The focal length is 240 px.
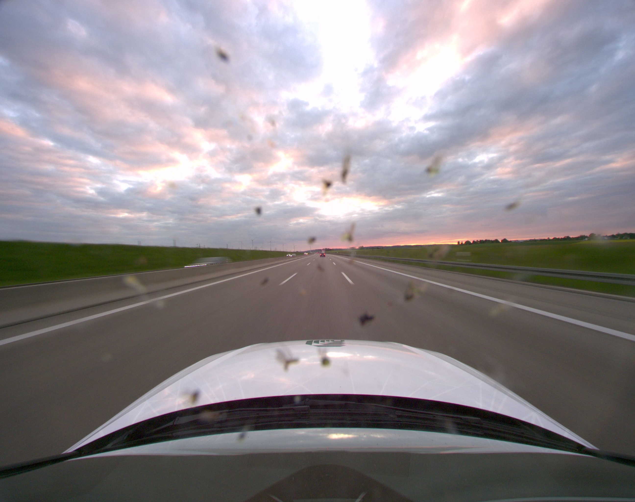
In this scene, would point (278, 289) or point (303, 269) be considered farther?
point (303, 269)

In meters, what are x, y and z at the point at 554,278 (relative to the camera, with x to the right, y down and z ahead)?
(9.45, 1.16, 9.67)

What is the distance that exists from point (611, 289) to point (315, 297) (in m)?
9.59

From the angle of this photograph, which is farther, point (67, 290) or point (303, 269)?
point (303, 269)

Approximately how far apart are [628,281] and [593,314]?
291 centimetres

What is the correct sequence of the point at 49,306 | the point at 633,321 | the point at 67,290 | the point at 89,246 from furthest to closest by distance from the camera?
1. the point at 89,246
2. the point at 67,290
3. the point at 49,306
4. the point at 633,321

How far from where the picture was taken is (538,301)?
6.94 meters

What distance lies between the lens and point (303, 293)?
358 inches

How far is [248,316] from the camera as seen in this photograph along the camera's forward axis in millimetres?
5837

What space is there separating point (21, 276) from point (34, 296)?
26.6 meters

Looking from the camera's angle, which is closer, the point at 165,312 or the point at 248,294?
the point at 165,312

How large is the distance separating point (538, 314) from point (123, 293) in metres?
12.2

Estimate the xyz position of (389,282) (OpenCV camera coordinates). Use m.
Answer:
(3.33, 1.61, 11.65)

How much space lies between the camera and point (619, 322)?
188 inches

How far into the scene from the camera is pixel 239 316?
5.91 metres

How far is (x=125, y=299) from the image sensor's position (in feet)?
27.0

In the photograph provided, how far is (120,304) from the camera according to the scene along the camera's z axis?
755cm

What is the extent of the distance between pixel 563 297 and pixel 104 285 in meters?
14.4

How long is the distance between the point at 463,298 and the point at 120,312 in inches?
397

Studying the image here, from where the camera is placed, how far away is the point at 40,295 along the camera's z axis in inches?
233

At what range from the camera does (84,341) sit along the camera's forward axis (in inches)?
171

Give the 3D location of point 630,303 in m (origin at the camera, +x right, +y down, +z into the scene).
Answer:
(8.32, 1.44, 6.41)

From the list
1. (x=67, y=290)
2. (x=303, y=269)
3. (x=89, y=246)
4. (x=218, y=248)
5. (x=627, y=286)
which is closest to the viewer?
(x=67, y=290)
